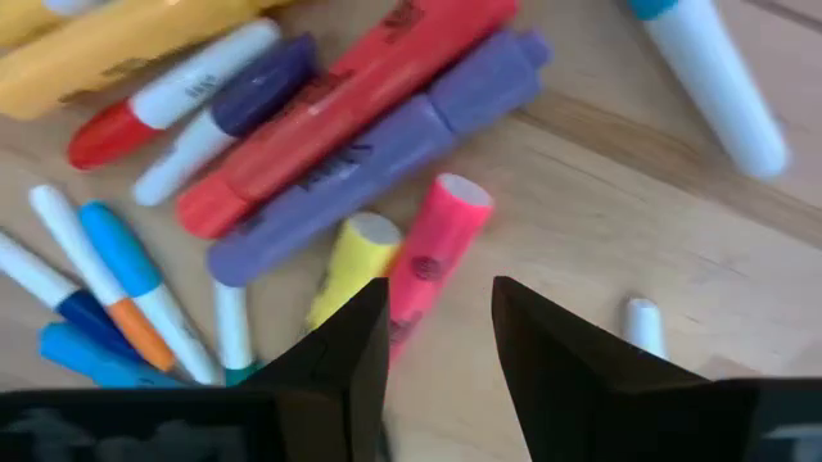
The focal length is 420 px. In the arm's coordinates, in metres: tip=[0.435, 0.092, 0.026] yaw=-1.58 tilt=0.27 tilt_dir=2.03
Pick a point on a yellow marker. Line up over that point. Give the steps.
Yellow marker: at (369, 239)
Spot straight below the gripper: (457, 267)
Gap right in the image ~ -0.026 m
Gap up in the image ~ 0.008 m
Image right, in the arm's axes = (cos(yaw), sin(yaw)) = (cos(-1.58), sin(-1.58)) = (-0.009, -1.000)
Image up, in the arm's axes = (-sin(yaw), cos(yaw)) = (1.000, -0.009)
Move = gap right * image right + gap up * image up = -0.026 * (-0.009, -1.000) + 0.008 * (1.000, -0.009) = (0.008, 0.026) m
Goal = tip + move = (0.435, 0.092) + (0.008, 0.026) = (0.443, 0.118) m
Length of the move = sqrt(0.008**2 + 0.026**2) = 0.027 m
Lined up already (within 0.02 m)? 0.027 >= 0.02, so no
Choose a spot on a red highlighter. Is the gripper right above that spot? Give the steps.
Red highlighter: at (429, 31)
Spot straight below the gripper: (457, 267)
Gap right in the image ~ -0.011 m
Gap up in the image ~ 0.063 m
Image right, in the arm's axes = (cos(yaw), sin(yaw)) = (cos(-1.58), sin(-1.58)) = (-0.009, -1.000)
Image up, in the arm's axes = (-sin(yaw), cos(yaw)) = (1.000, -0.009)
Move = gap right * image right + gap up * image up = -0.011 * (-0.009, -1.000) + 0.063 * (1.000, -0.009) = (0.063, 0.010) m
Goal = tip + move = (0.435, 0.092) + (0.063, 0.010) = (0.498, 0.102) m
Length of the move = sqrt(0.063**2 + 0.010**2) = 0.064 m
Lined up (within 0.02 m)? 0.064 >= 0.02, so no
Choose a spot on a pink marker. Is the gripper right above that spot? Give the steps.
Pink marker: at (457, 205)
Spot straight below the gripper: (457, 267)
Gap right in the image ~ -0.001 m
Gap up in the image ~ 0.020 m
Image right, in the arm's axes = (cos(yaw), sin(yaw)) = (cos(-1.58), sin(-1.58)) = (-0.009, -1.000)
Image up, in the arm's axes = (-sin(yaw), cos(yaw)) = (1.000, -0.009)
Move = gap right * image right + gap up * image up = -0.001 * (-0.009, -1.000) + 0.020 * (1.000, -0.009) = (0.020, 0.001) m
Goal = tip + move = (0.435, 0.092) + (0.020, 0.001) = (0.455, 0.093) m
Length of the move = sqrt(0.020**2 + 0.001**2) = 0.02002 m
Lined up (within 0.02 m)? 0.02002 >= 0.02, so no
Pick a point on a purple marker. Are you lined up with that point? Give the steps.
Purple marker: at (492, 82)
Spot straight below the gripper: (457, 267)
Gap right in the image ~ 0.005 m
Gap up in the image ~ 0.052 m
Image right, in the arm's axes = (cos(yaw), sin(yaw)) = (cos(-1.58), sin(-1.58)) = (-0.009, -1.000)
Image up, in the arm's axes = (-sin(yaw), cos(yaw)) = (1.000, -0.009)
Move = gap right * image right + gap up * image up = 0.005 * (-0.009, -1.000) + 0.052 * (1.000, -0.009) = (0.052, -0.005) m
Goal = tip + move = (0.435, 0.092) + (0.052, -0.005) = (0.487, 0.087) m
Length of the move = sqrt(0.052**2 + (-0.005)**2) = 0.052 m
Lined up (within 0.02 m)? 0.052 >= 0.02, so no
